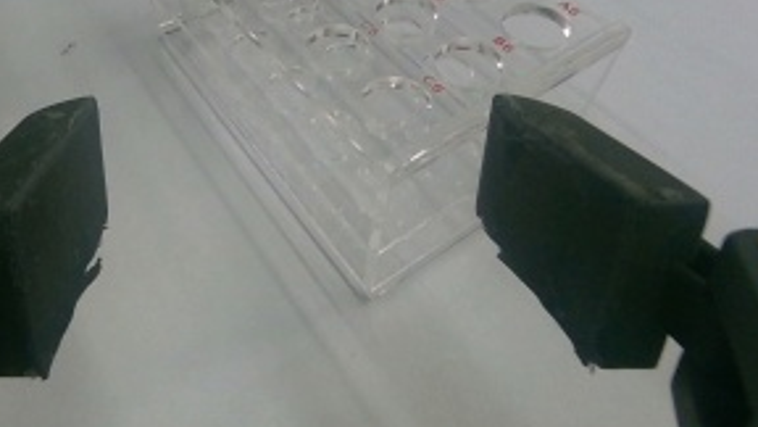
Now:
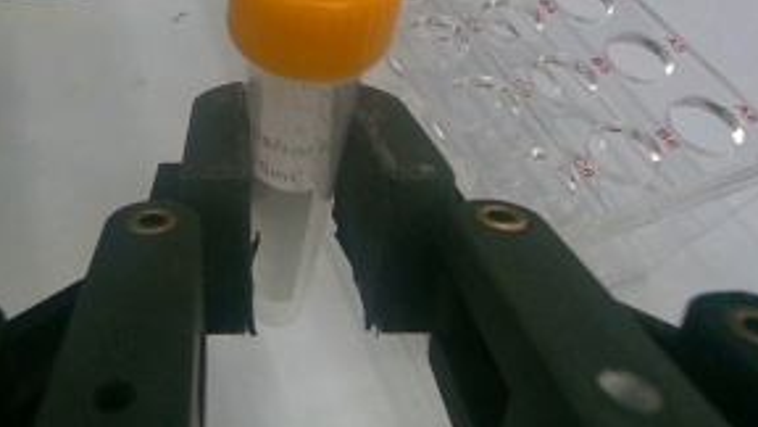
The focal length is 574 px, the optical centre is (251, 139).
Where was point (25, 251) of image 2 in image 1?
out of view
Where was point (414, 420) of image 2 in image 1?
[354, 371]
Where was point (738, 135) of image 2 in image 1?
[567, 29]
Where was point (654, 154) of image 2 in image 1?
[496, 60]
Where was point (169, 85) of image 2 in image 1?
hidden
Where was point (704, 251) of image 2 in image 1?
hidden
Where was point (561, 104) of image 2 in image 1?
[407, 35]
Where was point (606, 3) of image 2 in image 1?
out of view
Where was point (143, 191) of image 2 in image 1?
hidden
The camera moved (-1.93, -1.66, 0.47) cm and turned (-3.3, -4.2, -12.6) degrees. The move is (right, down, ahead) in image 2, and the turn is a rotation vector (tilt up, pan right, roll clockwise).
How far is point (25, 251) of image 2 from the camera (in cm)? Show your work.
Same point in image 1: out of view, so can't triangulate
Depth by eye ≈ 19.8 cm
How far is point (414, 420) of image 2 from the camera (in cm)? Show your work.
Same point in image 1: (354, 371)
Lens distortion: small
Corrected for the turn = (354, 371) rotated by (3.3, 4.2, 12.6) degrees = (346, 357)
Shift in x = 346 - 414 = -68 px
Pixels from centre = 346 - 251 = 95 px
Depth = (focal length * move right - pixels from centre * move ahead) / shift = (574 * (-1.93) - 95 * 0.47) / (-68) = (-1107.82 - 44.65) / (-68) = -1152.47 / (-68) = 16.9 cm
